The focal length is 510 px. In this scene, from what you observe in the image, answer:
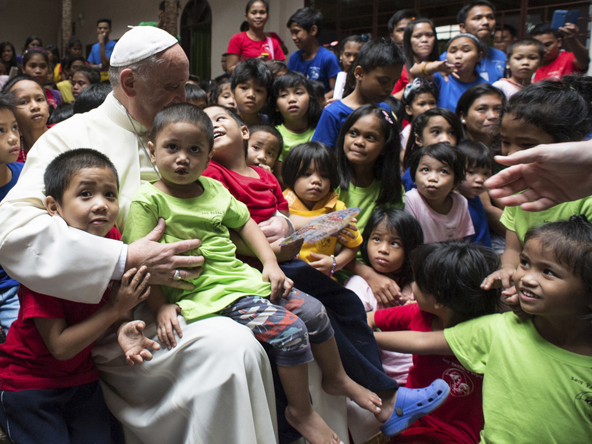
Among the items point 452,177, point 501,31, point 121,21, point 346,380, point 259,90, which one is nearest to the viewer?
point 346,380

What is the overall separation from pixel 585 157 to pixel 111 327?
1874 mm

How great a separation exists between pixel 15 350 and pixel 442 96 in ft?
13.5

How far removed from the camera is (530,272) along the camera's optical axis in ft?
6.41

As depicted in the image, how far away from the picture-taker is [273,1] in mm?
9849

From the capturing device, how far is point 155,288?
78.4 inches

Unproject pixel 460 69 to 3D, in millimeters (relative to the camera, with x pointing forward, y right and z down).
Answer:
(4688, 1498, -1388)

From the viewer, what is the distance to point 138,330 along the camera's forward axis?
179cm

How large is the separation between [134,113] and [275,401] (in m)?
1.38

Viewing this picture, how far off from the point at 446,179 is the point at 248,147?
4.34 feet

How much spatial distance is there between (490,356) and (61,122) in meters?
2.06

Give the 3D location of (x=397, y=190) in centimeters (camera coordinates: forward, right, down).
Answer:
(343, 68, -21)

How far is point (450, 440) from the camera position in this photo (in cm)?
226

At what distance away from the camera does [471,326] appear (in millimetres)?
2217

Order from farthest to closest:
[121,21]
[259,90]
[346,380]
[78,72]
[121,21]
[78,72]
[259,90]
[346,380]

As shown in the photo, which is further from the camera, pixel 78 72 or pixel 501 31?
pixel 501 31

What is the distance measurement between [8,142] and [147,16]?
1159 centimetres

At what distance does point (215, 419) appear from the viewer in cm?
182

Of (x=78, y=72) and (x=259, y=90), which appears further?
(x=78, y=72)

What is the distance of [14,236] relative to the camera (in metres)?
1.78

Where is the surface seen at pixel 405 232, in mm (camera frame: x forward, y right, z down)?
(3078, 652, 61)

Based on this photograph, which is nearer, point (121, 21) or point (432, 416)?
point (432, 416)

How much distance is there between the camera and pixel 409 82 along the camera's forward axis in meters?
5.28
